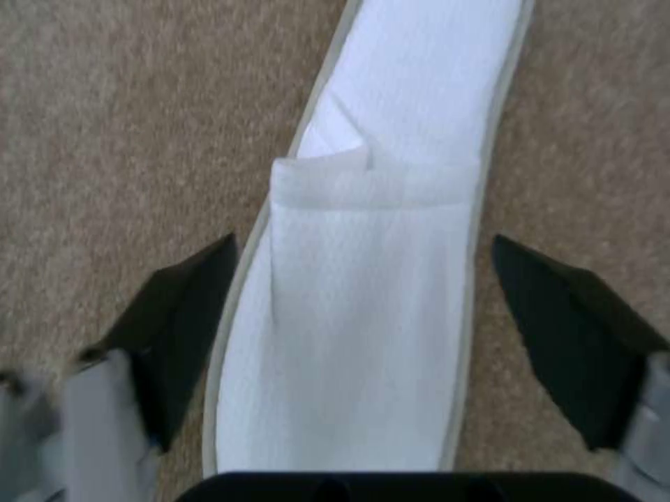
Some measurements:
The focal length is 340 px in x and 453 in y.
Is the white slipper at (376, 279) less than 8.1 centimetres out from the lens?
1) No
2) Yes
1)
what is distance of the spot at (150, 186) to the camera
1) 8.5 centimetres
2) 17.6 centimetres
2)
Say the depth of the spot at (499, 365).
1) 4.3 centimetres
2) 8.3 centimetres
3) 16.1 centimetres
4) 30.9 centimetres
3)
